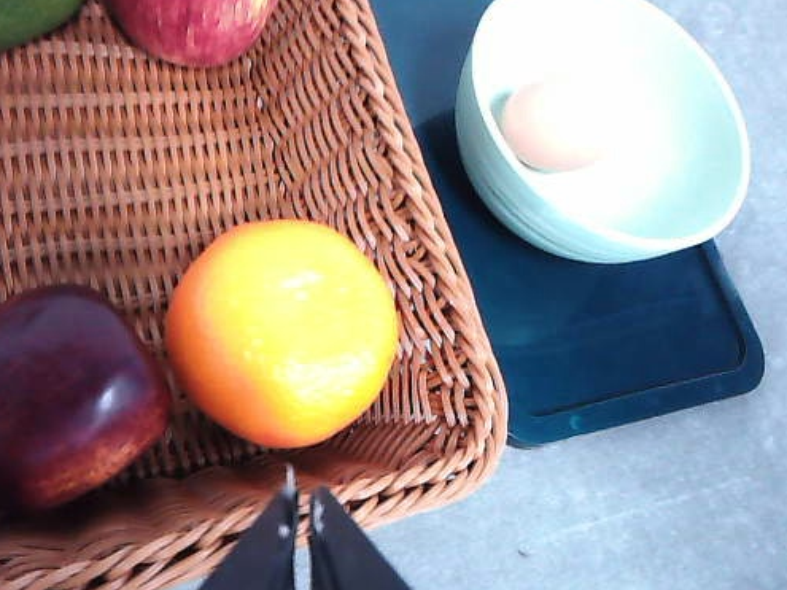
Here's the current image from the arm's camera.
**Question:** Not the length, the width: how wide is the orange?
[A] 2.0 cm
[B] 1.1 cm
[C] 7.2 cm
[D] 3.8 cm
**Answer:** [C] 7.2 cm

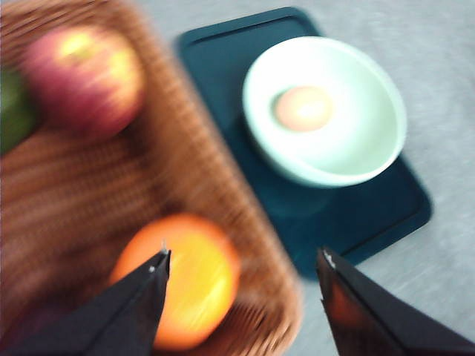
**Question:** Not the length, the width: how wide is the red-yellow apple?
[A] 7.8 cm
[B] 14.6 cm
[C] 4.2 cm
**Answer:** [A] 7.8 cm

